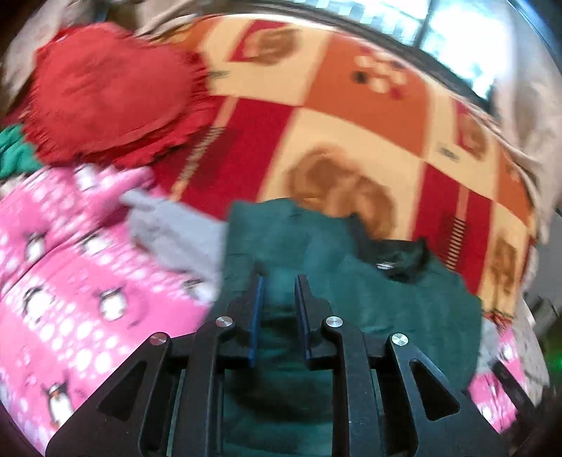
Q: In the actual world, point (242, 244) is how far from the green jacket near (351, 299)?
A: 12.2 cm
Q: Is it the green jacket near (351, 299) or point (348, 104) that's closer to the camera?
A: the green jacket near (351, 299)
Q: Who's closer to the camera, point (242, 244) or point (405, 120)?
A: point (242, 244)
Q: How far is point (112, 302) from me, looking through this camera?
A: 17.6 cm
